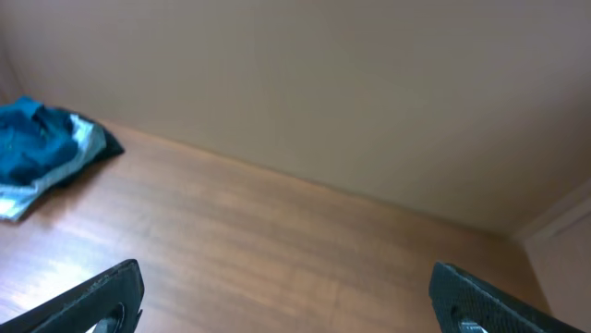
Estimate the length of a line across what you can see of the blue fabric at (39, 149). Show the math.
Real span ≈ 17.2 cm
Edge pixels: (39, 103), (39, 178)
Span in pixels = 178 - 103 = 75 px
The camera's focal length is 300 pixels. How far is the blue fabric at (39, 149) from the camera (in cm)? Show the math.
Distance = focal length · real span / span in pixels = 300 · 17.2 / 75 = 68.8 cm
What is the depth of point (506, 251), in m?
0.79
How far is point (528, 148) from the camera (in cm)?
63.9
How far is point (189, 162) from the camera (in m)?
0.87
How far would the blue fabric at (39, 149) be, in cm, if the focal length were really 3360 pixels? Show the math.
Distance = focal length · real span / span in pixels = 3360 · 17.2 / 75 = 770.6 cm
